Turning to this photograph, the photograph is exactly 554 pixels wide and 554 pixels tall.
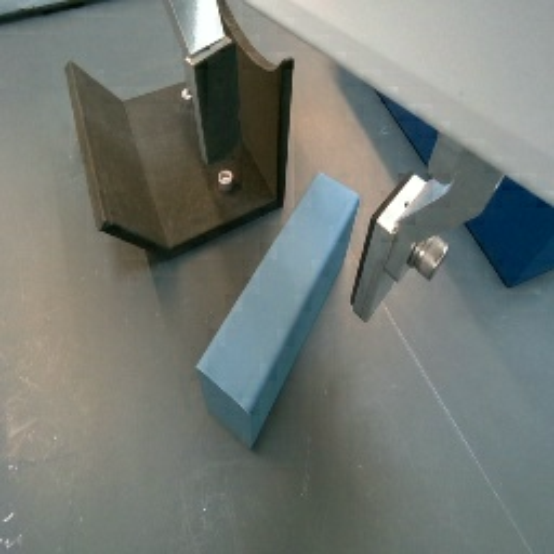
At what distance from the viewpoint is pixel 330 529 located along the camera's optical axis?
0.142 m

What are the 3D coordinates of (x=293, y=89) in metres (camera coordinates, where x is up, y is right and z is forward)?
(0.116, 0.019, 0.278)

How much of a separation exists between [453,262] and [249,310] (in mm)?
137

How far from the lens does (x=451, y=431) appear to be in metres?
0.161

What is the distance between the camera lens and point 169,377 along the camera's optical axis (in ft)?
0.553

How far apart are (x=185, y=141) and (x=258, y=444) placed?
0.161 meters

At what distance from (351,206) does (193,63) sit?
0.290ft

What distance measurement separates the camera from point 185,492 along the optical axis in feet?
0.479

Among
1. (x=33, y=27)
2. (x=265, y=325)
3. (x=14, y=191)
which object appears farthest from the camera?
(x=33, y=27)

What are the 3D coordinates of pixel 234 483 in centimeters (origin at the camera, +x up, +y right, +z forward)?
(-6.8, -1.6, 14.8)

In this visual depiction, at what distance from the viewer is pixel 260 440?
6.18 inches

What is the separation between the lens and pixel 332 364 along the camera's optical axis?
0.174 metres

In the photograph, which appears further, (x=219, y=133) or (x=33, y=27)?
(x=33, y=27)

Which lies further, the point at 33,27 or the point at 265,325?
the point at 33,27

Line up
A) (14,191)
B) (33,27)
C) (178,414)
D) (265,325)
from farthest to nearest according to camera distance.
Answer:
(33,27) > (14,191) > (178,414) > (265,325)

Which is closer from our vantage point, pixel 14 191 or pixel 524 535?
pixel 524 535

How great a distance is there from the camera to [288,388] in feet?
0.551

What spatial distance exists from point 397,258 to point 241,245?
112mm

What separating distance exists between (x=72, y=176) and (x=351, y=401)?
209mm

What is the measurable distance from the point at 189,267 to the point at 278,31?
216 millimetres

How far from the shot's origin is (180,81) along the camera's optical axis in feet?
0.916

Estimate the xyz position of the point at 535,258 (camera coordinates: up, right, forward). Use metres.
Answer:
(0.007, 0.144, 0.181)

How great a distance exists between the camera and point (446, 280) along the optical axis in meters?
0.199
